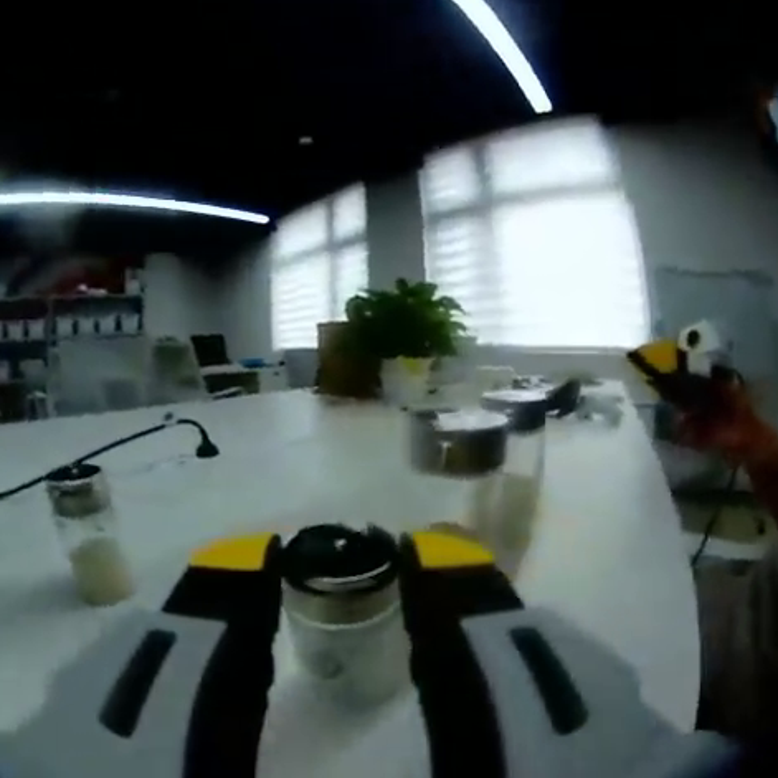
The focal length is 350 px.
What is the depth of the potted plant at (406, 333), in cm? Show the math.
Real span ≈ 30.7 cm
Endpoints: (372, 358), (453, 300)
Span in the image = √((453 - 372)² + (358 - 300)²) = 100 px
Distance from the camera = focal length · real span / span in the image = 350 · 30.7 / 100 = 107.5 cm
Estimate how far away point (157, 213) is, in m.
3.979
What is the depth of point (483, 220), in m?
2.319
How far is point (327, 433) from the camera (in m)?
0.666
